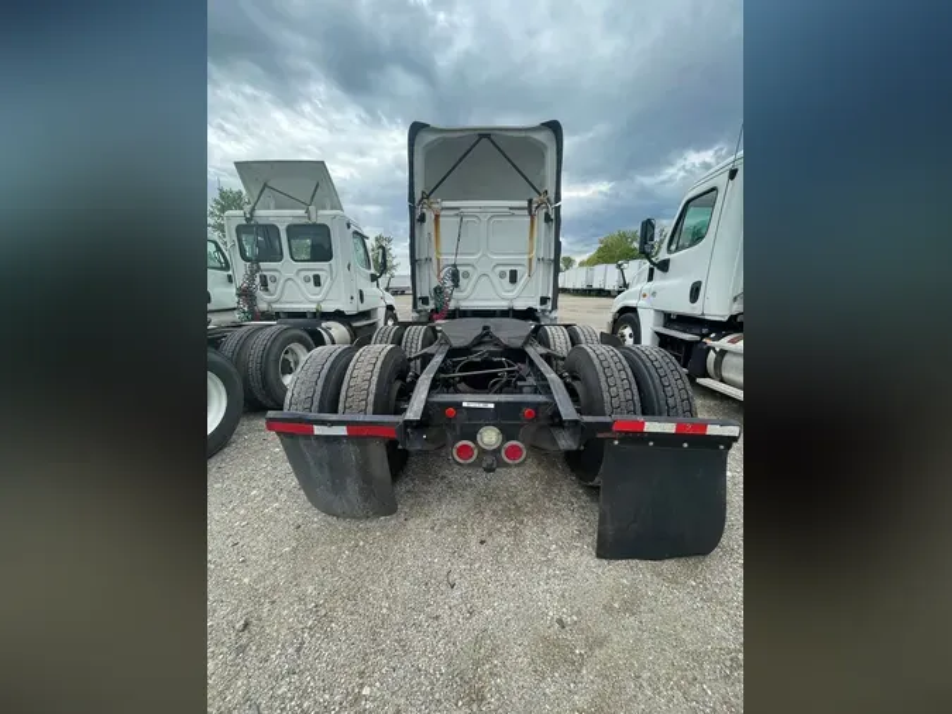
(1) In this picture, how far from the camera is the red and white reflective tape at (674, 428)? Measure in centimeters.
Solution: Roughly 193.5 centimeters
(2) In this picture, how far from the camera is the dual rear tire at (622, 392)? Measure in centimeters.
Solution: Roughly 233.2 centimeters
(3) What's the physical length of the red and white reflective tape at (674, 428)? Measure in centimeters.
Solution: Roughly 64.7 centimeters
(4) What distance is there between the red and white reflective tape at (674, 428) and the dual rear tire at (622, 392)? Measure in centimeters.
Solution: Roughly 43.7 centimeters
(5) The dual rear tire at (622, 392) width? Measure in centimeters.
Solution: Roughly 59.3 centimeters
